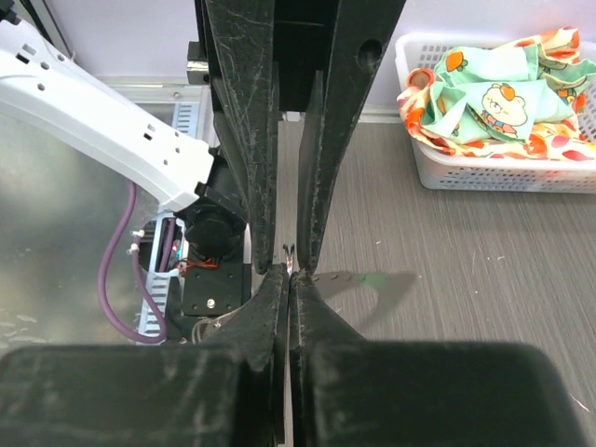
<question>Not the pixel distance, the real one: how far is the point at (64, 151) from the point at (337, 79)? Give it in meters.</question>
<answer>0.586</answer>
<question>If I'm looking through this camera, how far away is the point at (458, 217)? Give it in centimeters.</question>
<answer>56.9</answer>
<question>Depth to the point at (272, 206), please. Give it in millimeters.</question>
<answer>142</answer>
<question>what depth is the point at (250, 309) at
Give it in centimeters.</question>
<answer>10.1</answer>
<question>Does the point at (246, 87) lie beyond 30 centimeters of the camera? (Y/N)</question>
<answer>N.</answer>
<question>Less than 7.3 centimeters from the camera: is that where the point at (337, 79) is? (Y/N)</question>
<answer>N.</answer>
